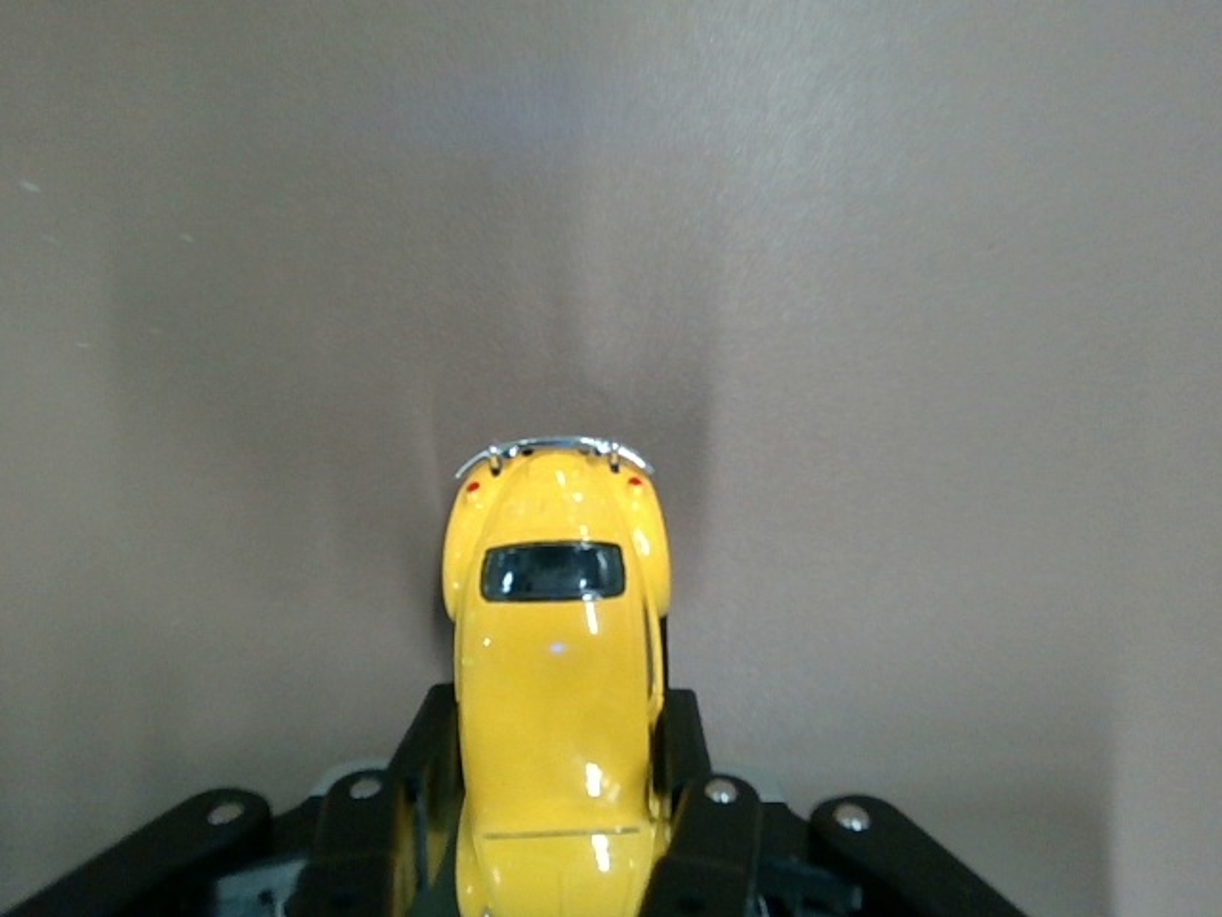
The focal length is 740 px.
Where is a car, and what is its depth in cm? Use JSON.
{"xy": [558, 553], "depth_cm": 13.7}
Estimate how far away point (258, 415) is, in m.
0.174
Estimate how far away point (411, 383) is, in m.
0.175
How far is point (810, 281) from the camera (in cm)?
17.8
